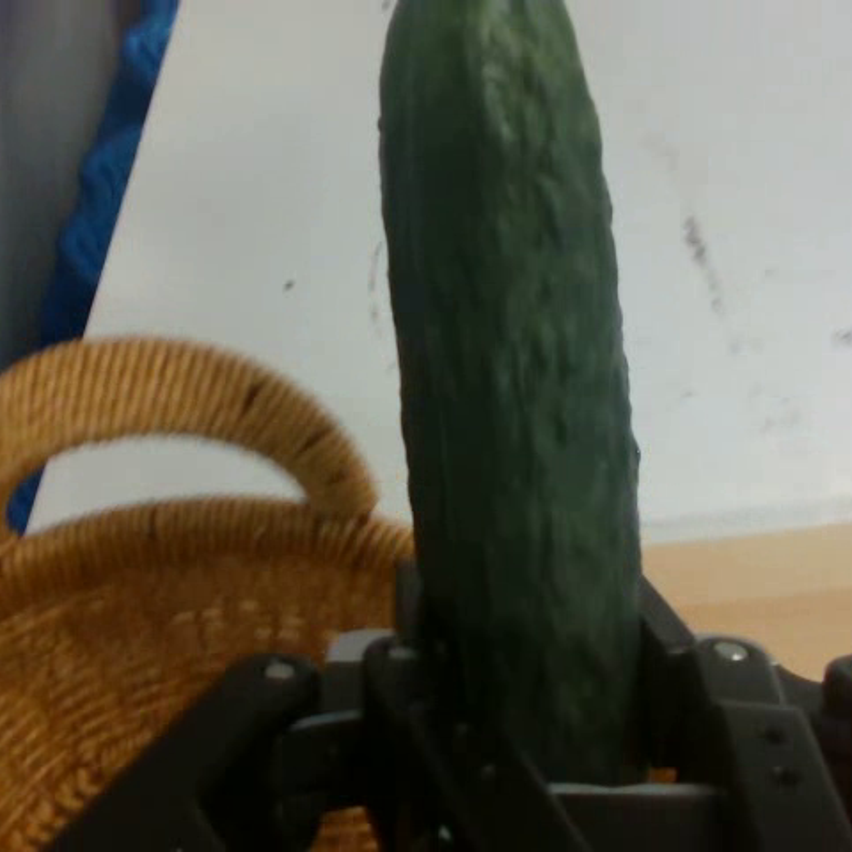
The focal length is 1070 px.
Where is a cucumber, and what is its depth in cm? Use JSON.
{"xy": [515, 373], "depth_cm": 12.9}
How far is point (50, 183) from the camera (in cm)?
76.7
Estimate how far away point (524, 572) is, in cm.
13.2
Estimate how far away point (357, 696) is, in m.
0.14
